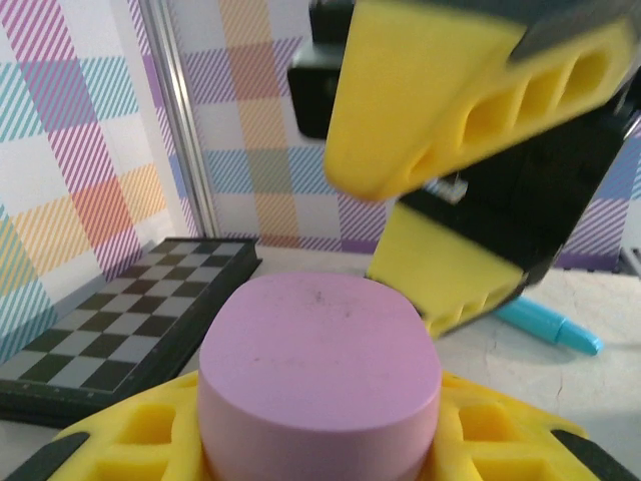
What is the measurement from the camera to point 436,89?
6.9 cm

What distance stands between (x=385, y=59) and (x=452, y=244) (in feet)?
0.31

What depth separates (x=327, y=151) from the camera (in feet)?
0.27

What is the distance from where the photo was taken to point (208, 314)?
0.51 m

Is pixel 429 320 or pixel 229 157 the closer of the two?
pixel 429 320

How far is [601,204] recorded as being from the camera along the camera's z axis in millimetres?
564

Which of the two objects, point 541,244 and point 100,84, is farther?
point 100,84

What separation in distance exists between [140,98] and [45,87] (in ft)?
0.55

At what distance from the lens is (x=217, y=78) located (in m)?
0.70

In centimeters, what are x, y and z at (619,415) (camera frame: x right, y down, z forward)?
(25.9, 14.7, 33.1)

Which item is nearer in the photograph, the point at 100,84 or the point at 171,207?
the point at 100,84

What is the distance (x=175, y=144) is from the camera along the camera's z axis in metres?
0.76

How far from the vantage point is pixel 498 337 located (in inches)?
17.11

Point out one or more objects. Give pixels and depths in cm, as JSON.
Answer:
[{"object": "case", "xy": [321, 371], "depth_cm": 5.6}, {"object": "teal stick", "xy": [551, 326], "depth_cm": 40.5}]

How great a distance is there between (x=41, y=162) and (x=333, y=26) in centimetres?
53.1

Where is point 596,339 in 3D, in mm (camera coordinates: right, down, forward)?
(278, 96, 384)

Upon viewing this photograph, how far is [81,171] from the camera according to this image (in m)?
0.58

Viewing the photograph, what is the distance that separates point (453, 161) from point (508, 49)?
0.02 m
